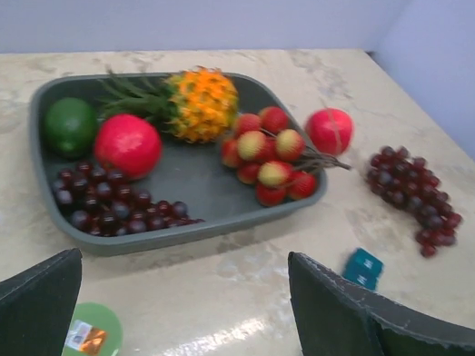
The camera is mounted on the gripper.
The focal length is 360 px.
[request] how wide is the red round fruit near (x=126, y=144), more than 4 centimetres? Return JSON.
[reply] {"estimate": true}
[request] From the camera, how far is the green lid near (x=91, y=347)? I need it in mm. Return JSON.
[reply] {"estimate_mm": 239}
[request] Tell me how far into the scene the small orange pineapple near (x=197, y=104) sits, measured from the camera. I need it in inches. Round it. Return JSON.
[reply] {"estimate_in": 18}
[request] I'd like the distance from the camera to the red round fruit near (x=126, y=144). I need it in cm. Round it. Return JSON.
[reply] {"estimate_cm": 40}
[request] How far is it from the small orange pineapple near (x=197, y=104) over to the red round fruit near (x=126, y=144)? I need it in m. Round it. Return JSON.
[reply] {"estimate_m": 0.11}
